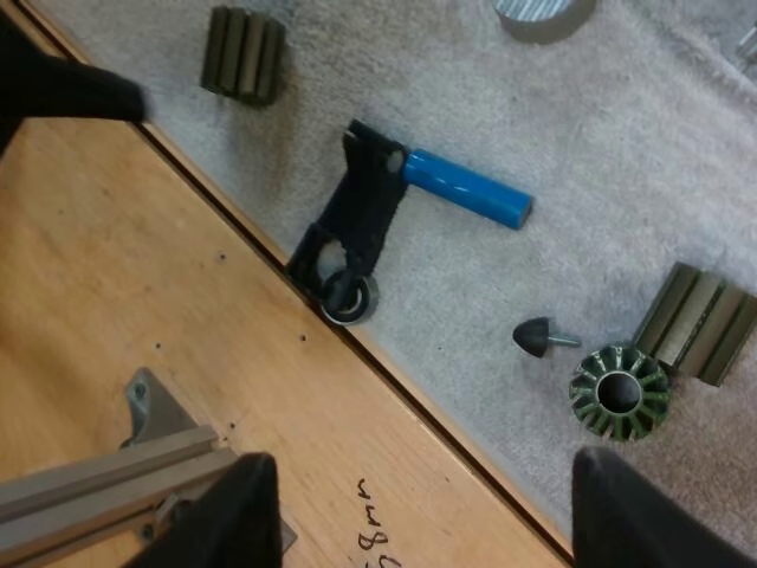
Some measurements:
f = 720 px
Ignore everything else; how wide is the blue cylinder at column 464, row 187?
My estimate is 1.7 centimetres.
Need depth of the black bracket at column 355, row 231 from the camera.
About 37.5 centimetres.
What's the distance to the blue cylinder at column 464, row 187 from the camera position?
Its depth is about 35.1 centimetres.
